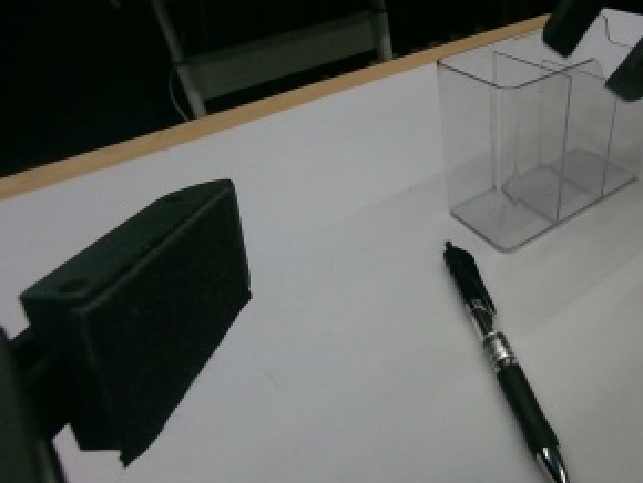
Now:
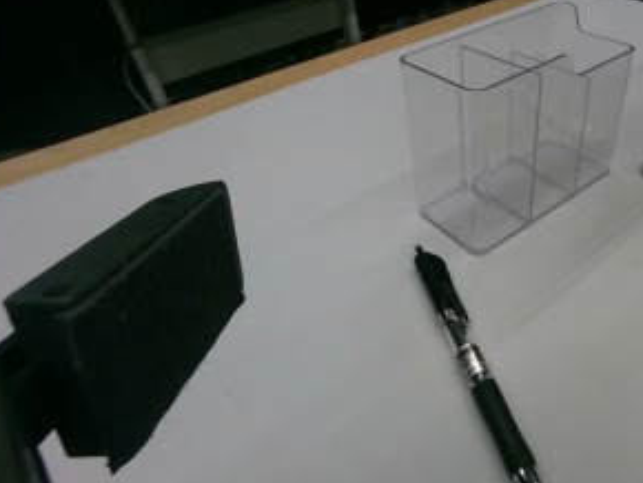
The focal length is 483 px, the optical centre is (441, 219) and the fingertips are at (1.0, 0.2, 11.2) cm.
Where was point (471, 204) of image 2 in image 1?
[500, 206]
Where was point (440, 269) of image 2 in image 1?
[468, 263]
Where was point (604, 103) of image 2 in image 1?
[631, 111]
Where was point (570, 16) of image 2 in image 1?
[600, 26]
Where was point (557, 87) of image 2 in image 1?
[586, 91]
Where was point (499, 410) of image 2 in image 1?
[524, 394]
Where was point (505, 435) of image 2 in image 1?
[529, 417]
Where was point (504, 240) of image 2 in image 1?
[531, 239]
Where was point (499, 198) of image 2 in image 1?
[528, 201]
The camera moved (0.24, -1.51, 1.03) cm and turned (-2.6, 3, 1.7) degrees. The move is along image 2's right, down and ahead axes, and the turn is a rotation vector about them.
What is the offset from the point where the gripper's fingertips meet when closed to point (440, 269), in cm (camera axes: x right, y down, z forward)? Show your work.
In image 1: (468, 263)
Lens distortion: small
With the camera's turn undone = (468, 263) rotated by (2.6, -3, -1.7) degrees = (444, 240)
Parallax in y = 240 - 269 = -29 px
Pixels from centre = 240 - 219 = 21 px
Depth = (focal length * move down - pixels from centre * move ahead) / parallax = (483 * (-1.51) - 21 * 1.03) / (-29) = (-729.33 - 21.63) / (-29) = -750.96 / (-29) = 25.9 cm
Right of the camera = (x - centre x) * depth / focal length = (440 - 441) * 25.9 / 483 = -0.1 cm
Down from the camera = (y - centre y) * depth / focal length = (269 - 219) * 25.9 / 483 = 2.7 cm
Offset = (right, down, depth) - fingertips = (-0.1, 2.7, 25.9) - (1.0, 0.2, 11.2) = (-1.1, 2.5, 14.7) cm
Between the fingers? no
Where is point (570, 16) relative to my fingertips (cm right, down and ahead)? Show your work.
In image 1: (600, 26)
Lens distortion: small
With the camera's turn undone = (600, 26) rotated by (2.6, -3, -1.7) degrees = (569, -1)
Parallax in y = -1 - 16 = -17 px
Pixels from centre = -1 - 219 = -220 px
Depth = (focal length * move down - pixels from centre * move ahead) / parallax = (483 * (-1.51) - (-220) * 1.03) / (-17) = (-729.33 - (-226.6)) / (-17) = -502.73 / (-17) = 29.6 cm
Right of the camera ~ 8.0 cm
Down from the camera ~ -12.5 cm
Offset = (right, down, depth) - fingertips = (8.0, -12.5, 29.6) - (1.0, 0.2, 11.2) = (7.0, -12.7, 18.4) cm
Between the fingers? no
